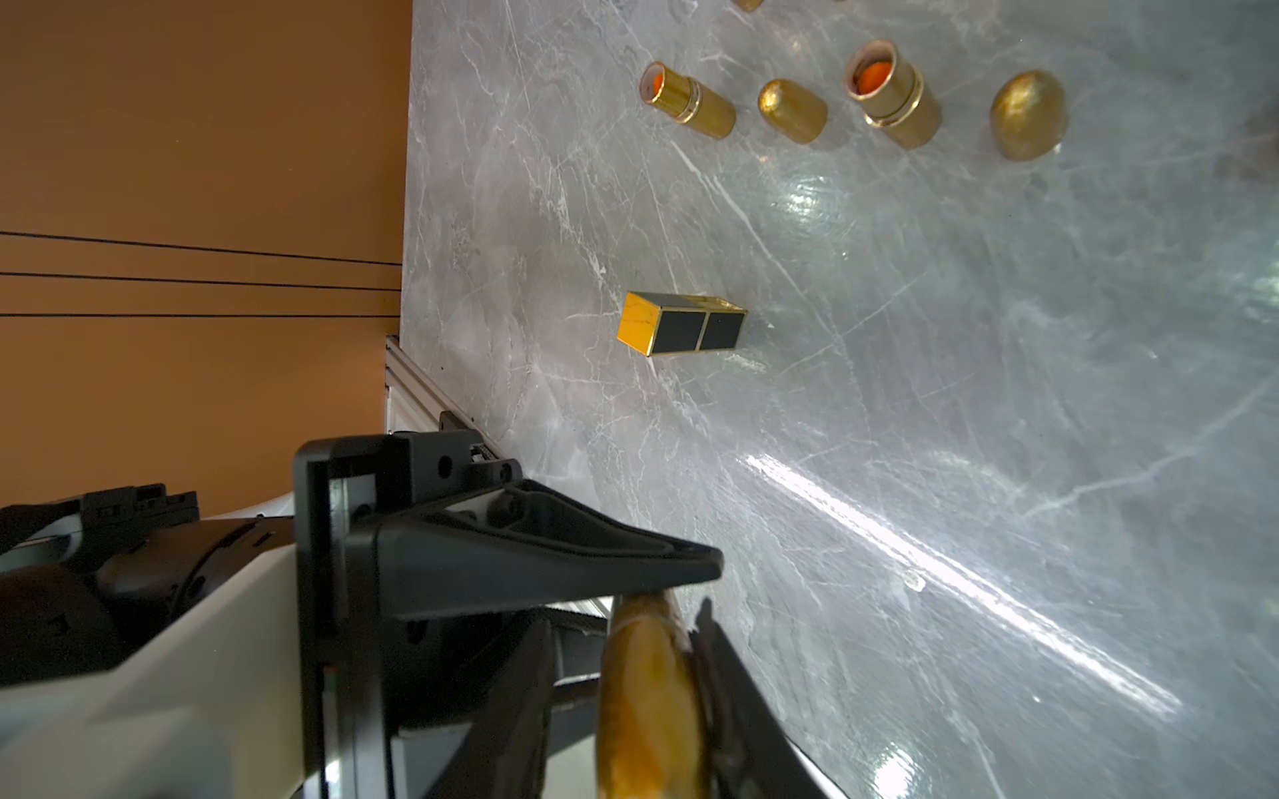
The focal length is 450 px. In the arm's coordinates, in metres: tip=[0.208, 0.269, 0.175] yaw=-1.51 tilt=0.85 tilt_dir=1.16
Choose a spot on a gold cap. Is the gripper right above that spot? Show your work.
Gold cap: at (1028, 109)
Where the gripper would land: (879, 478)
Gap right in the image ≈ 0.046 m
Gap up in the image ≈ 0.126 m
Image right, in the arm's axes = (cos(yaw), sin(yaw)) = (cos(-1.51), sin(-1.51)) = (0.061, -0.998)
Image up, in the arm's axes = (-sin(yaw), cos(yaw)) = (0.998, 0.061)
Move = gap right × image right + gap up × image up = 0.046 × (0.061, -0.998) + 0.126 × (0.998, 0.061) = (0.129, -0.038) m
Goal = tip + move = (0.208, 0.269) + (0.129, -0.038) = (0.337, 0.231) m
Distance to move = √(0.129² + (-0.038)²) = 0.134 m
Lined up (within 0.02 m)? 0.134 ≥ 0.02, so no
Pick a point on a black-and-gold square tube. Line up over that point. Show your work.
Black-and-gold square tube: at (668, 323)
Where the gripper would land: (879, 478)
Gap right in the image ≈ -0.072 m
Gap up in the image ≈ 0.068 m
Image right, in the arm's axes = (cos(yaw), sin(yaw)) = (cos(-1.51), sin(-1.51)) = (0.061, -0.998)
Image up, in the arm's axes = (-sin(yaw), cos(yaw)) = (0.998, 0.061)
Move = gap right × image right + gap up × image up = -0.072 × (0.061, -0.998) + 0.068 × (0.998, 0.061) = (0.063, 0.076) m
Goal = tip + move = (0.208, 0.269) + (0.063, 0.076) = (0.271, 0.345) m
Distance to move = √(0.063² + 0.076²) = 0.099 m
Lined up already (within 0.02 m)? 0.099 ≥ 0.02, so no
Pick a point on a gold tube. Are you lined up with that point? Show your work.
Gold tube: at (793, 109)
Where the gripper would land: (879, 478)
Gap right in the image ≈ -0.034 m
Gap up in the image ≈ 0.153 m
Image right, in the arm's axes = (cos(yaw), sin(yaw)) = (cos(-1.51), sin(-1.51)) = (0.061, -0.998)
Image up, in the arm's axes = (-sin(yaw), cos(yaw)) = (0.998, 0.061)
Move = gap right × image right + gap up × image up = -0.034 × (0.061, -0.998) + 0.153 × (0.998, 0.061) = (0.151, 0.043) m
Goal = tip + move = (0.208, 0.269) + (0.151, 0.043) = (0.359, 0.312) m
Distance to move = √(0.151² + 0.043²) = 0.157 m
Lined up (within 0.02 m)? 0.157 ≥ 0.02, so no
